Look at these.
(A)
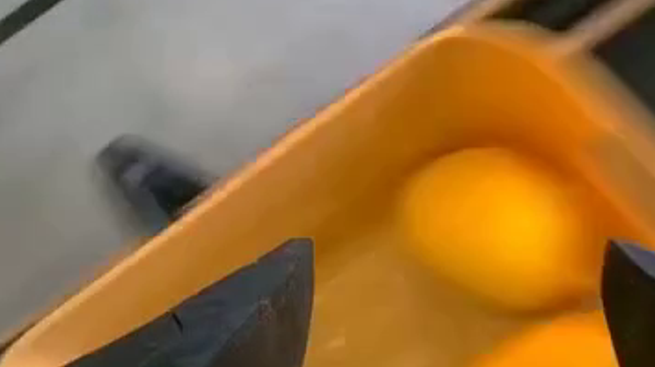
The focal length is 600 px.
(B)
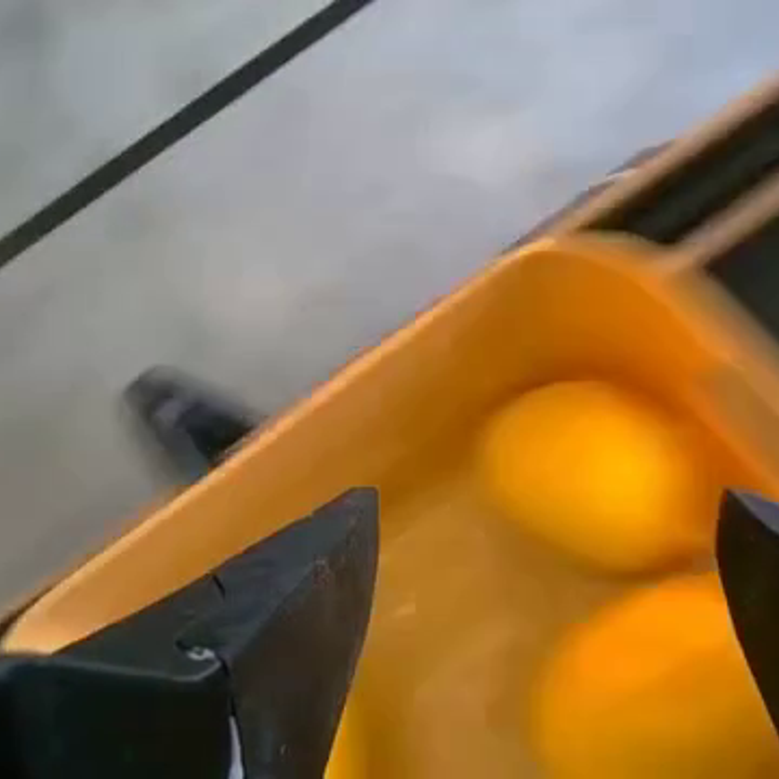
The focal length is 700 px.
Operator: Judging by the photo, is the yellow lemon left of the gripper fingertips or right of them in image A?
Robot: right
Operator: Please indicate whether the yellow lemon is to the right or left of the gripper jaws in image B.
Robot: right
